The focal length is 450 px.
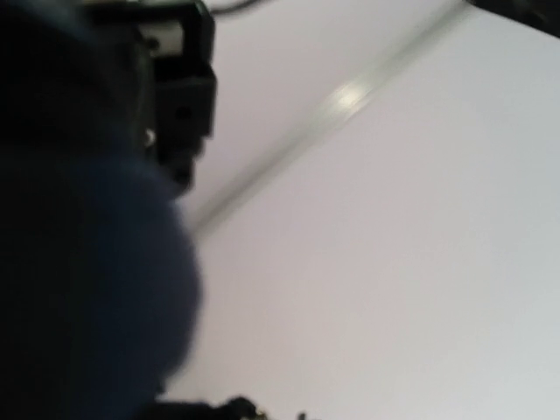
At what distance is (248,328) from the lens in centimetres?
70.3

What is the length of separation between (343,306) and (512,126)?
37.6cm

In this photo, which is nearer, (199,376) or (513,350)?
(513,350)

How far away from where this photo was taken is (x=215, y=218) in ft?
2.997

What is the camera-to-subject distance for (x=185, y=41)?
12.8 cm

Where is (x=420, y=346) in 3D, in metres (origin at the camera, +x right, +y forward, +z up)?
(0.181, 0.530, -0.171)

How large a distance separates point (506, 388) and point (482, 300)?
0.114 metres

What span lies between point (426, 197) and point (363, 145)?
0.183 meters

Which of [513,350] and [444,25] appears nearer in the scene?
[513,350]

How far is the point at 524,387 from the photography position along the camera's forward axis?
0.432 m

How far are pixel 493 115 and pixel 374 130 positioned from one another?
0.702 feet

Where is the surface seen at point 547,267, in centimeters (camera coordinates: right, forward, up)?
(33.0, 49.0, -6.9)

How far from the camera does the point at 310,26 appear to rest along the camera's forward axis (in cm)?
78.0

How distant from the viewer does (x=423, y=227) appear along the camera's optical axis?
2.051 ft

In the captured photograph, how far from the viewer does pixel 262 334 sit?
67.9 centimetres

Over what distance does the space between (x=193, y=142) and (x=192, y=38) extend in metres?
0.035

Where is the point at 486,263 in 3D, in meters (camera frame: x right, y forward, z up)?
(0.271, 0.540, -0.069)

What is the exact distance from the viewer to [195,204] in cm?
91.6

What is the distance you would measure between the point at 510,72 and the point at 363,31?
0.947 feet

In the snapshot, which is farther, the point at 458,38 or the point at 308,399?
the point at 458,38

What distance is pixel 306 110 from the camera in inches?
34.88
